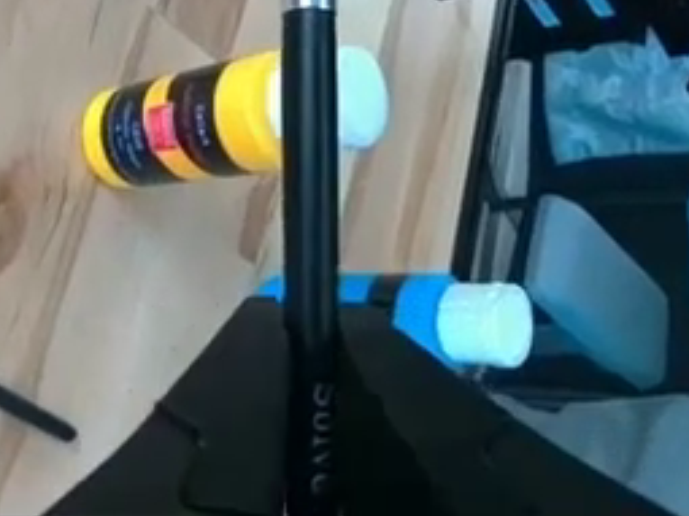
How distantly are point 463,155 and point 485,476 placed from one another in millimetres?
430

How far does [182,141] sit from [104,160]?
3.7cm

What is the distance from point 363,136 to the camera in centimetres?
23.5

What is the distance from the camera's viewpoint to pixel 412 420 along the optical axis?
0.074 meters

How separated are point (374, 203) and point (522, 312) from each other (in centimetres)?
12.9

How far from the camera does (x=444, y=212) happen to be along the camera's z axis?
468mm

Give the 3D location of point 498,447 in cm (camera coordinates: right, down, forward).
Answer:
(1.1, 1.4, 7.1)

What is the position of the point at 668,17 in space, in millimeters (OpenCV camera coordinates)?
(254, -192, 723)

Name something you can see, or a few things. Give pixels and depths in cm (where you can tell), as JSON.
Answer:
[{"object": "yellow bottle", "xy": [225, 117], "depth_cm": 24.1}, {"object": "blue bottle", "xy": [409, 312]}]

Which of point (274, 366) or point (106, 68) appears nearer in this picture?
point (274, 366)

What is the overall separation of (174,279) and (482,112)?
25.5 centimetres

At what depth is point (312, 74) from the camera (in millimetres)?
98

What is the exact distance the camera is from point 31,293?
26.1 centimetres

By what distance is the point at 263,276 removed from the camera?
35.0 centimetres

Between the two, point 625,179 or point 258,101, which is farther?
point 625,179

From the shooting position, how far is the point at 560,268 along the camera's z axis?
2.486 ft

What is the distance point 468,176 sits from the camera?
19.33 inches

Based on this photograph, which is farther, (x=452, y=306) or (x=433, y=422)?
(x=452, y=306)
